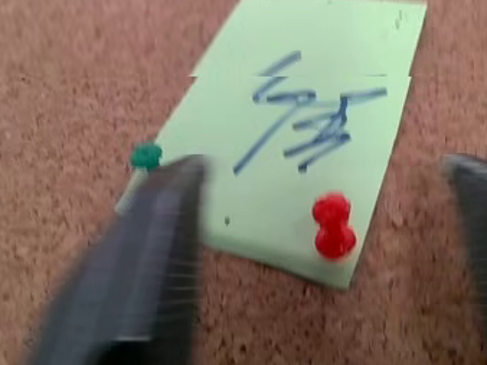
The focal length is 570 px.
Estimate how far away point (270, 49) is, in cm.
14.6
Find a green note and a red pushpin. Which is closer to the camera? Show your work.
Green note: at (309, 134), depth ≈ 12.8 cm
Red pushpin: at (332, 225), depth ≈ 10.3 cm
Compare the depths: 10.3 < 12.8
Closer to the camera: red pushpin
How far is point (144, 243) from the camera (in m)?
0.078
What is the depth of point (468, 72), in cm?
13.3
